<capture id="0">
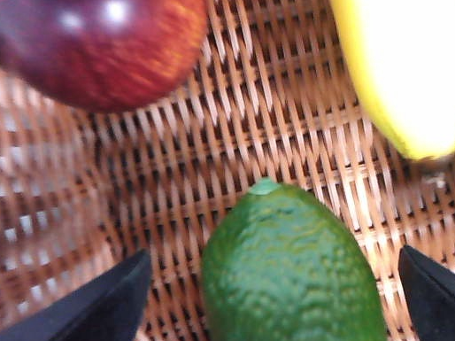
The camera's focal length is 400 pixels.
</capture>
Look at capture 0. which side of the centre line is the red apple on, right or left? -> Left
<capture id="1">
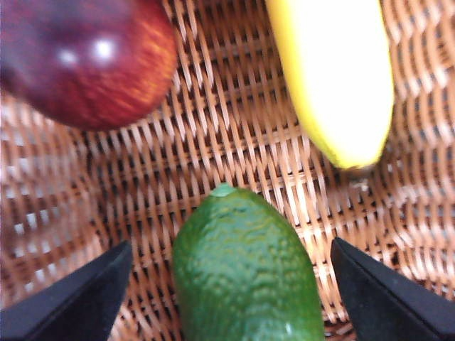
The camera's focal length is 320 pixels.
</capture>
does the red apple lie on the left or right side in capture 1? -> Left
